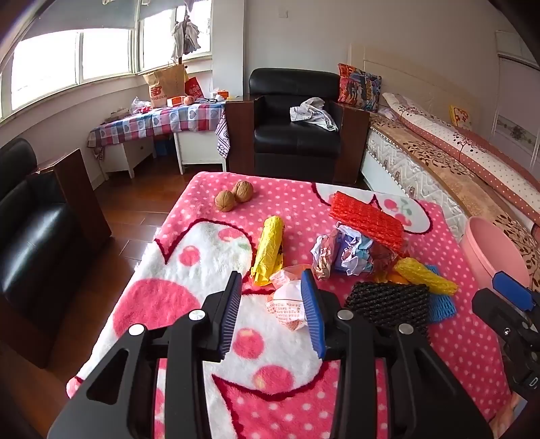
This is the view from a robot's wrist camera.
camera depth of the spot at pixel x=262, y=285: 0.22 m
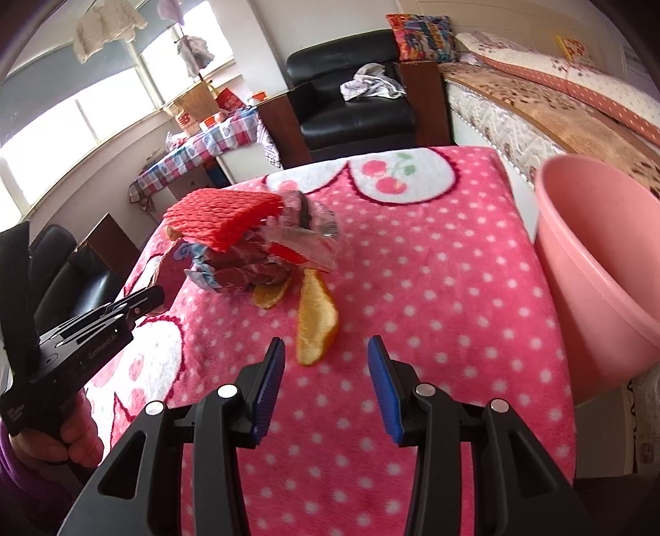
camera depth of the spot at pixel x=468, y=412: 0.07 m
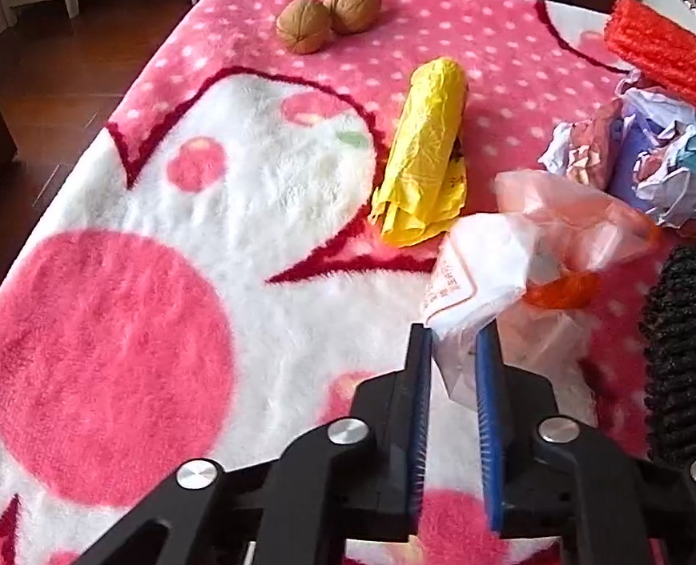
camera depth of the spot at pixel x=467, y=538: 0.12 m
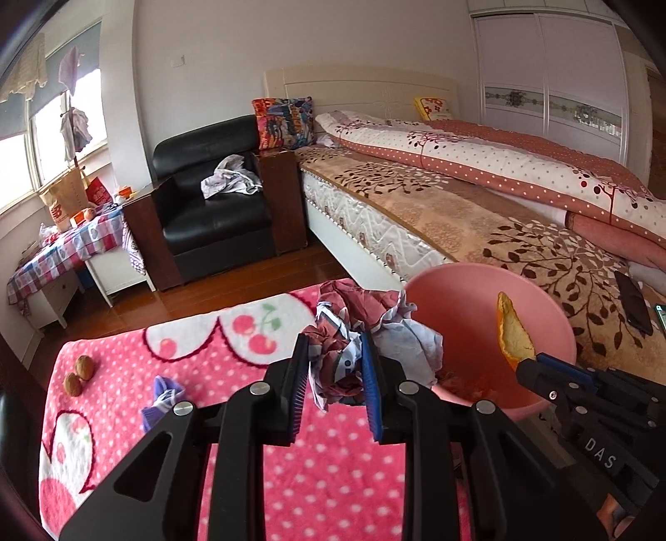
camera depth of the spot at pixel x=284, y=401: 0.07 m
